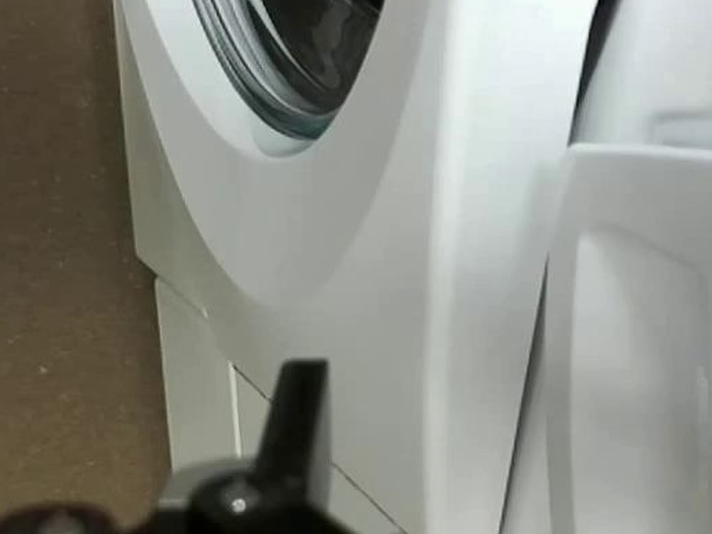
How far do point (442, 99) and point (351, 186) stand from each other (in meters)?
0.069

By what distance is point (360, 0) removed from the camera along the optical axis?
1.528 feet

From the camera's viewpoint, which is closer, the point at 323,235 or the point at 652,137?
the point at 652,137

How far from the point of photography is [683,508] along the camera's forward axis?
193mm

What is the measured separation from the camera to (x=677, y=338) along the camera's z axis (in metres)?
0.190

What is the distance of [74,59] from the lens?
85.3 centimetres

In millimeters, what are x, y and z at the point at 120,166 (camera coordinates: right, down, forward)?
(-201, -86, 879)

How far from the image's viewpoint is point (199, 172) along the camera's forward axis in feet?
1.477

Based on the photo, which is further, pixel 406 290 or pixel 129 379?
pixel 129 379

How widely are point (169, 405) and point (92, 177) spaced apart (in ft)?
0.697

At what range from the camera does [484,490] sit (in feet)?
0.915

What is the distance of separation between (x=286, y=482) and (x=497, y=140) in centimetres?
12.2

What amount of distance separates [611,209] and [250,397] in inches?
17.54

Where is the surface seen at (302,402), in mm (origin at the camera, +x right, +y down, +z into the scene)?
(-7, 19, 139)

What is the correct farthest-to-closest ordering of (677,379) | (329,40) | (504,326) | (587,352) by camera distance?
1. (329,40)
2. (504,326)
3. (587,352)
4. (677,379)

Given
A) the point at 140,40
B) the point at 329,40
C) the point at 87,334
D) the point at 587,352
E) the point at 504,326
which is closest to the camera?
the point at 587,352

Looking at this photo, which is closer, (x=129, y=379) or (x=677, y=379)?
(x=677, y=379)

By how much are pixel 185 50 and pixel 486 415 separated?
0.281m

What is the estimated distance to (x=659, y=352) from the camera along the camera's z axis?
194mm

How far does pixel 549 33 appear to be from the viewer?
0.697 feet

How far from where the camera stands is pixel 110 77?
0.864 meters

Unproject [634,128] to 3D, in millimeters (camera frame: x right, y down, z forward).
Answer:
(61, -30, 219)

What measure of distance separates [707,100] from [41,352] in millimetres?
767
